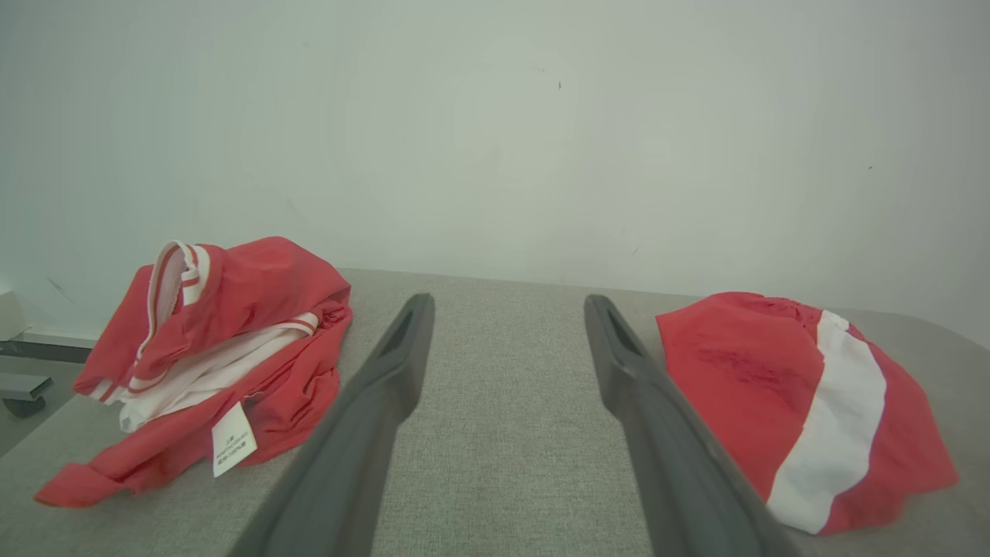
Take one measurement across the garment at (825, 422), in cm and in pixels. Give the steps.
Physical span ≈ 19.6 cm
Edge pixels: (730, 293), (896, 517)
Span in the image = √((896 − 730)² + (517 − 293)²) = 279 px
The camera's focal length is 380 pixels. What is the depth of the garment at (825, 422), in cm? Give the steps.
Depth = focal length × physical span / span in the image = 380 × 19.6 / 279 = 26.7 cm
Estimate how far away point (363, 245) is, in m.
0.64
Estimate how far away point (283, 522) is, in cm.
5.3
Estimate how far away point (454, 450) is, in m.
0.24
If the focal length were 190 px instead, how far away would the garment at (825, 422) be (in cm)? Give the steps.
Depth = focal length × physical span / span in the image = 190 × 19.6 / 279 = 13.3 cm
